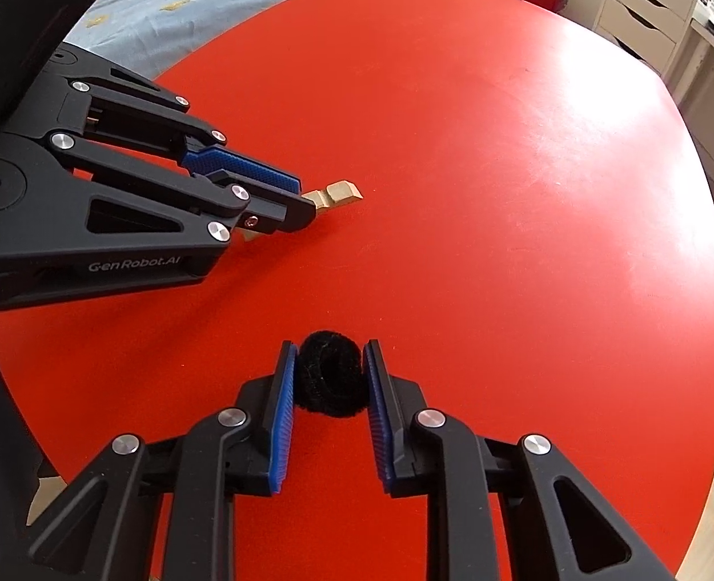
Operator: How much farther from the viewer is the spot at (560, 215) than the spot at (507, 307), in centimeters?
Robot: approx. 2.5 cm
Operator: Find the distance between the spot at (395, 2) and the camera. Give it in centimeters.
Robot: approx. 31.6 cm
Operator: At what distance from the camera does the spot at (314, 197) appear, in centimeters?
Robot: approx. 16.2 cm
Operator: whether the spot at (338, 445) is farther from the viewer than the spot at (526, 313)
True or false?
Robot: false
